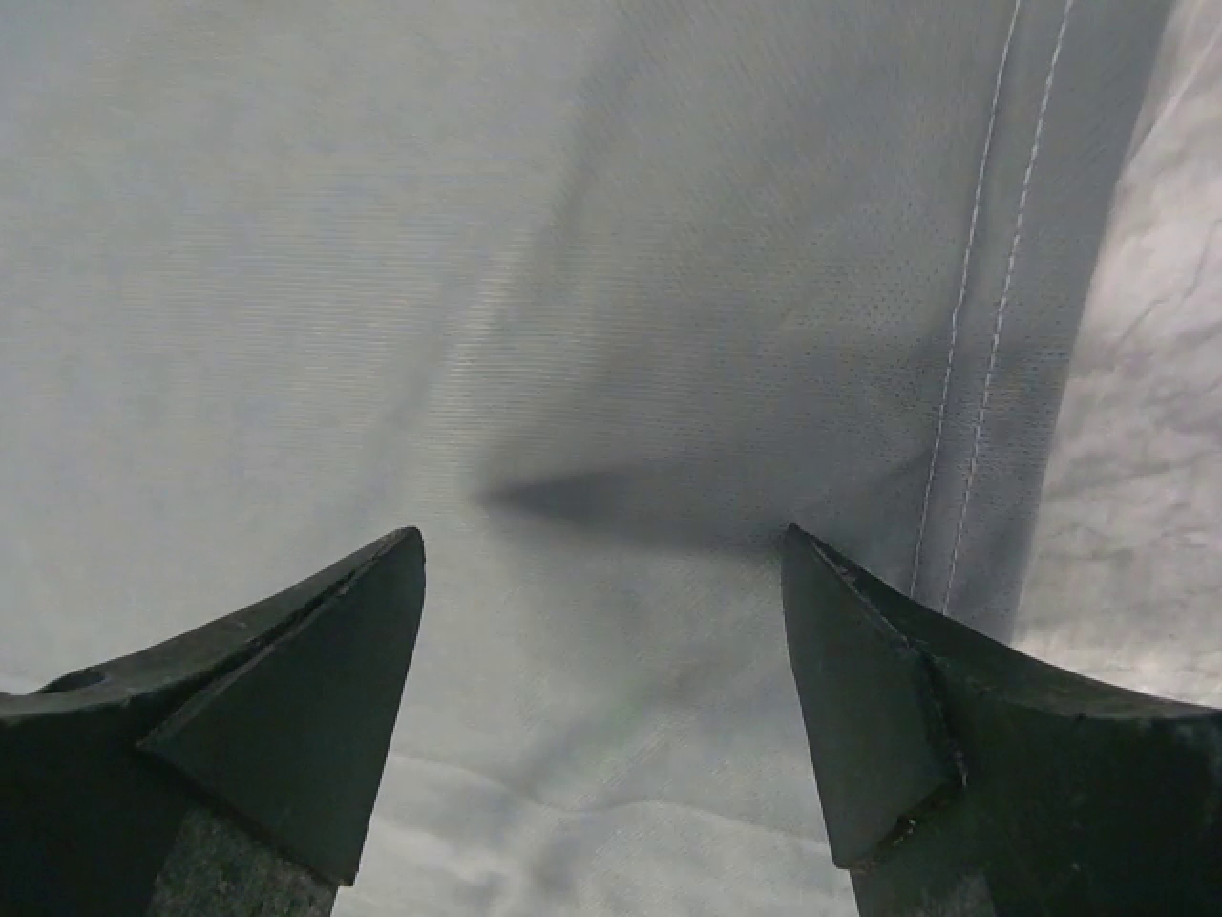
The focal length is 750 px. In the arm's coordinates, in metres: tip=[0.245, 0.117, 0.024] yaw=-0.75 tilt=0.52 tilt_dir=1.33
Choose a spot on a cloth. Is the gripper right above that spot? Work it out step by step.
Cloth: at (596, 291)
Going straight down, the gripper lands at: (618, 517)
Offset right in the picture ≈ -0.004 m
Offset up in the picture ≈ 0.048 m
Picture right, in the arm's axes = (cos(yaw), sin(yaw)) = (cos(-0.75), sin(-0.75)) = (0.732, -0.682)
Picture up, in the arm's axes = (-sin(yaw), cos(yaw)) = (0.682, 0.732)
Move = offset right × picture right + offset up × picture up = -0.004 × (0.732, -0.682) + 0.048 × (0.682, 0.732) = (0.030, 0.038) m
Target = tip + move = (0.245, 0.117) + (0.030, 0.038) = (0.275, 0.155) m
Length of the move = √(0.030² + 0.038²) = 0.048 m
Lined up (within 0.02 m)? 0.048 ≥ 0.02, so no
